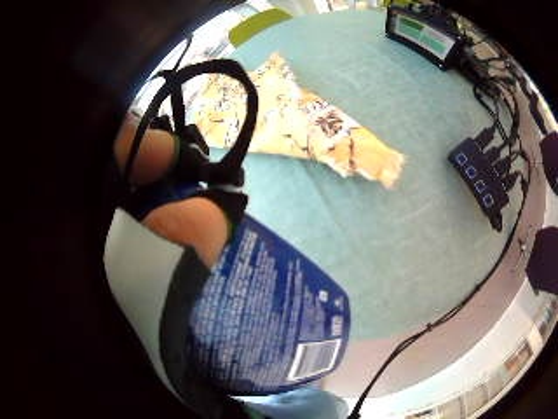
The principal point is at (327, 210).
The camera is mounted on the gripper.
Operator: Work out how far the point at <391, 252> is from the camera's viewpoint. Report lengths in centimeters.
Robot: 15.5 cm.
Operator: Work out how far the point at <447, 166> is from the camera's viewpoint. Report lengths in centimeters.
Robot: 12.6 cm.
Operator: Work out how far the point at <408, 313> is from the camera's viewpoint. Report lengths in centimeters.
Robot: 15.8 cm.
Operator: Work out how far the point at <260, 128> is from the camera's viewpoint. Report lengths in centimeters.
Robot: 15.4 cm.
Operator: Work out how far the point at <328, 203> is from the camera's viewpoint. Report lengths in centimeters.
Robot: 16.3 cm.
